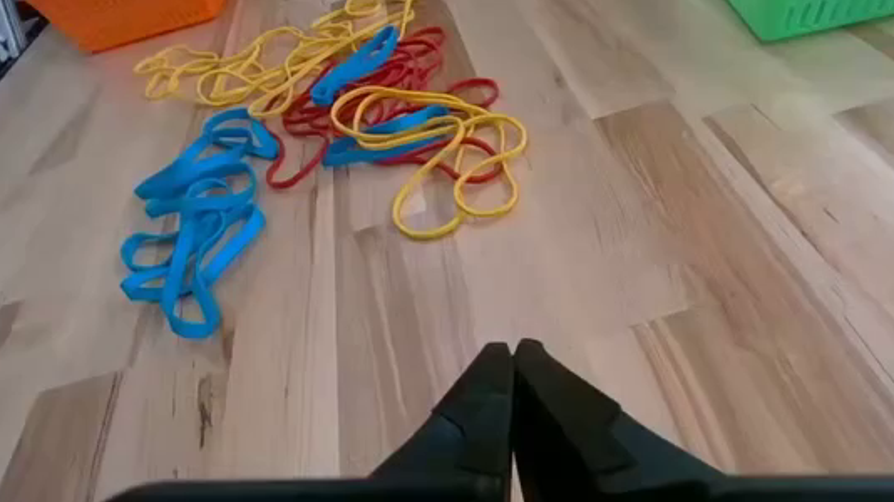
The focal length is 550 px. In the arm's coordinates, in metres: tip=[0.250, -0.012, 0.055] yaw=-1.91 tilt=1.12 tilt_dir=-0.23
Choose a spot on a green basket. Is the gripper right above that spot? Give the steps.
Green basket: at (791, 2)
Spot straight below the gripper: (551, 488)
Error right in the image ≈ 0.138 m
Error up in the image ≈ 0.204 m
Image right, in the arm's axes = (cos(yaw), sin(yaw)) = (cos(-1.91), sin(-1.91)) = (-0.333, -0.943)
Image up, in the arm's axes = (-sin(yaw), cos(yaw)) = (0.943, -0.333)
Move = error right × image right + error up × image up = 0.138 × (-0.333, -0.943) + 0.204 × (0.943, -0.333) = (0.146, -0.198) m
Goal = tip + move = (0.250, -0.012) + (0.146, -0.198) = (0.396, -0.210) m
Length of the move = √(0.146² + (-0.198)²) = 0.246 m
Lined up (within 0.02 m)? 0.246 ≥ 0.02, so no
